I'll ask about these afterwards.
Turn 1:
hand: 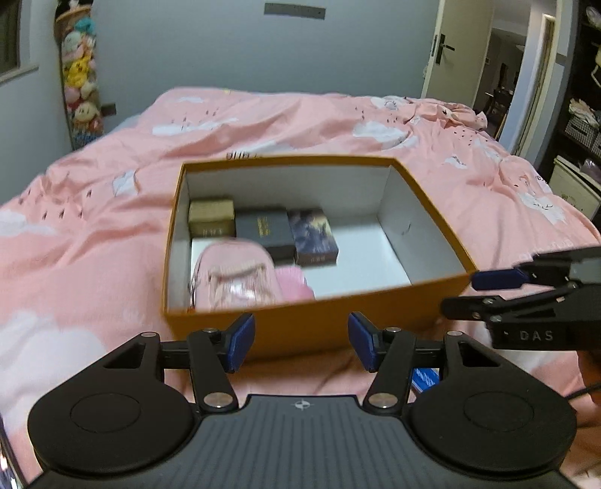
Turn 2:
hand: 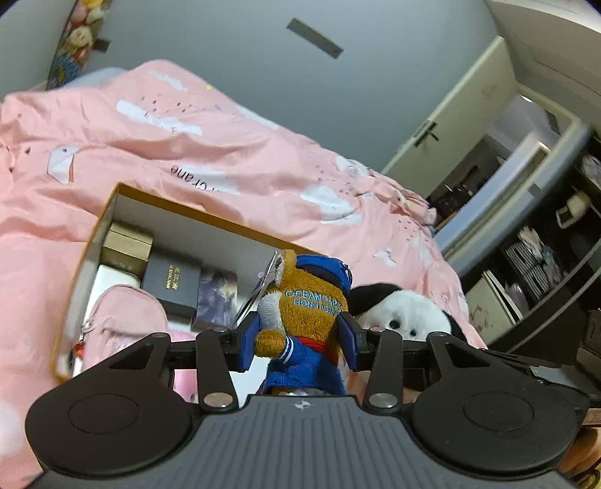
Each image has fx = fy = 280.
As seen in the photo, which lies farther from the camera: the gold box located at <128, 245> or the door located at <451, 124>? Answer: The door
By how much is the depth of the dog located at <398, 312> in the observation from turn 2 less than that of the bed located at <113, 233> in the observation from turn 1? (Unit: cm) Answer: 10.6 centimetres
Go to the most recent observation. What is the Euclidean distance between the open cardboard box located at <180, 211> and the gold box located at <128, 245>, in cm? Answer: 7.4 centimetres
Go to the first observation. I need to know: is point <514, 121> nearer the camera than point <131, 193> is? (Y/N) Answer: N
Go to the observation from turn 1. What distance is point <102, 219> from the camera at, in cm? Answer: 31.3 centimetres
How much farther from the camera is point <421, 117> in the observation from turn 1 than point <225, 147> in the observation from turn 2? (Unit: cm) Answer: 42.1 centimetres
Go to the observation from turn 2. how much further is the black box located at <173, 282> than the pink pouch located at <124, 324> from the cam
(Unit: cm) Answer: 9.8 centimetres
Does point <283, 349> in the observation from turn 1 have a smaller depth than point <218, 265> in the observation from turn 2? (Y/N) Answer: Y
